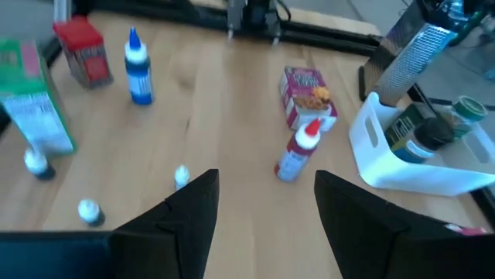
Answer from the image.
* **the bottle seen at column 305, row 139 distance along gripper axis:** 18.6 centimetres
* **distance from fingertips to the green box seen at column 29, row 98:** 26.8 centimetres
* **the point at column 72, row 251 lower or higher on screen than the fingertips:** lower
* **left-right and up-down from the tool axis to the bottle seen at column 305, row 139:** 5.9 centimetres right; 5.2 centimetres down
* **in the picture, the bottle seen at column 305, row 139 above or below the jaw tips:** above
